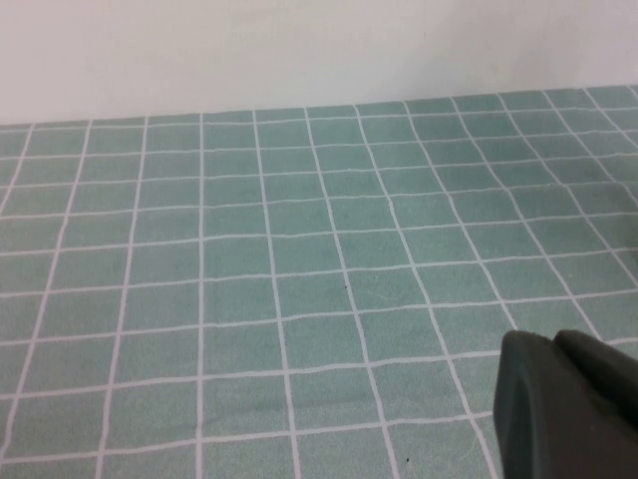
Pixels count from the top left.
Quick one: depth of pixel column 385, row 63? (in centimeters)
around 58.6 cm
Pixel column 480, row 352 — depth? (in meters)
around 0.382 m
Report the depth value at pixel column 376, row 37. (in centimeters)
around 56.7 cm
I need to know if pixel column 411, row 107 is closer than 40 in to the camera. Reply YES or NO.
YES
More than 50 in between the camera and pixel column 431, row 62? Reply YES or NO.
NO
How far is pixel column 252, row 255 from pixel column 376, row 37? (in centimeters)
around 25.5 cm
